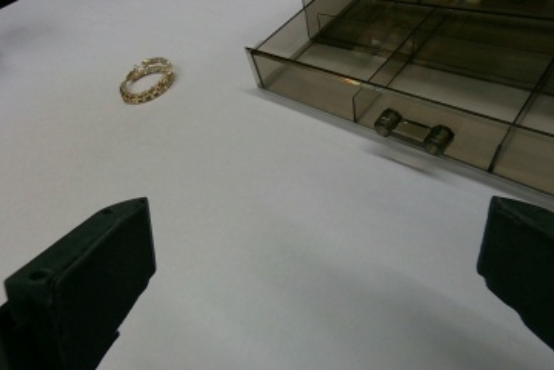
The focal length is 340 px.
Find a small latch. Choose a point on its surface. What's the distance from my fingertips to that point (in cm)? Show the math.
Where the fingertips would meet: pixel (310, 210), depth ≈ 11.2 cm
Small latch: pixel (430, 137), depth ≈ 15.0 cm
Forward = object depth − fingertip depth = 15.0 − 11.2 = 3.8 cm
Right of the fingertips ≈ 5.7 cm
Down from the fingertips ≈ -3.0 cm
Total distance = √(forward² + right² + down²) = √(3.8² + 5.7² + (-3.0)²) = 7.5 cm
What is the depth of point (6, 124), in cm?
27.2
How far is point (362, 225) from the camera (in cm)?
15.0
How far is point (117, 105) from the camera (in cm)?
25.4
